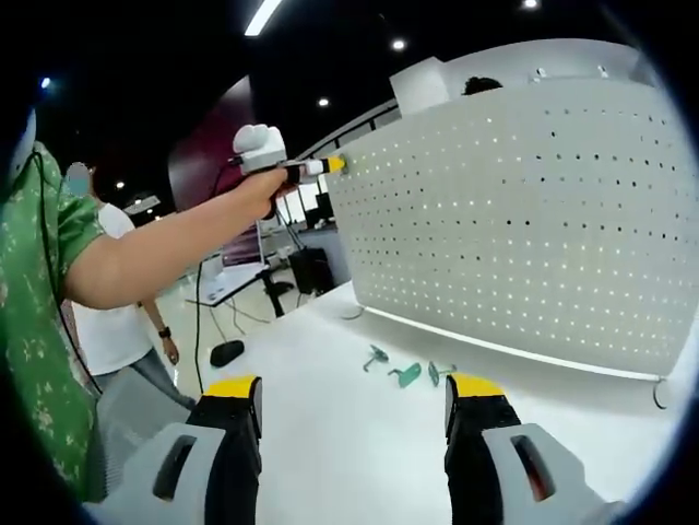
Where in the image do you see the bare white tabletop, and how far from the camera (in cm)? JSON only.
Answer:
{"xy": [327, 459], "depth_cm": 20.8}

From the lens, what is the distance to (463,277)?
0.320 m

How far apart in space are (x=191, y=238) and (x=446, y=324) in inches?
16.52

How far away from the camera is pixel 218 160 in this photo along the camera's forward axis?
610 millimetres

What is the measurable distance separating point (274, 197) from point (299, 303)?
253.9 centimetres

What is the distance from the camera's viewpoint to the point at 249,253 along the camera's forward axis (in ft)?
2.609

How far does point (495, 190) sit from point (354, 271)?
0.367 m

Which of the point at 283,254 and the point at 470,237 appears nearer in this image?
the point at 470,237

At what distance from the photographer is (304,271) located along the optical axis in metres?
2.729

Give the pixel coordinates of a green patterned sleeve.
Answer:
(76, 228)

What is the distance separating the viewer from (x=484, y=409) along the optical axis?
2.60 inches

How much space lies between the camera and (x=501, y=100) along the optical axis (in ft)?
0.555

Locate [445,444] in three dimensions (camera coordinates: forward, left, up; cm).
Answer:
(19.2, -10.4, -19.8)

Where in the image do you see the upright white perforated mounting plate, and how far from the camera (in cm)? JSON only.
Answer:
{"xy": [525, 218], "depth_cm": 21.5}

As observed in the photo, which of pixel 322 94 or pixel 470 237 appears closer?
pixel 470 237

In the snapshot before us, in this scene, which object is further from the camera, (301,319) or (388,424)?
(301,319)

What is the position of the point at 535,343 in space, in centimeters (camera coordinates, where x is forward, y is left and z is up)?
(24.8, -26.7, -10.7)

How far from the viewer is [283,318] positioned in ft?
2.034

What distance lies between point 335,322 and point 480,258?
36.1cm

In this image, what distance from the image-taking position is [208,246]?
265 mm
